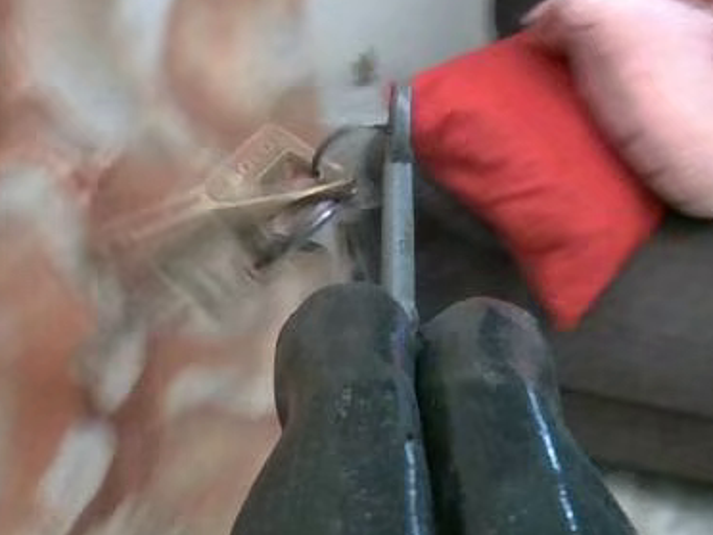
Operator: Depth reading at the spot at 570,48?
a) 37.7 in
b) 20.1 in
c) 70.9 in
Robot: a)
Operator: As seen in the photo, which lies farther from the camera: the spot at 472,83 or the spot at 378,323?
a) the spot at 472,83
b) the spot at 378,323
Robot: a)
Operator: am i right that the spot at 121,468 is further from camera than the spot at 380,313
a) No
b) Yes
Robot: b)
Operator: How much distance separates the camera from the spot at 92,150?
a) 8.0 in
b) 4.4 in
Robot: a)
Operator: what depth is the spot at 115,140 at
a) 16.7 in
b) 8.3 in
Robot: b)
Operator: If you stretched a string from the spot at 472,83 straight to the spot at 121,468, how long would it be?
a) 30.0 in
b) 15.0 in
c) 59.9 in
d) 119.9 in
Robot: a)
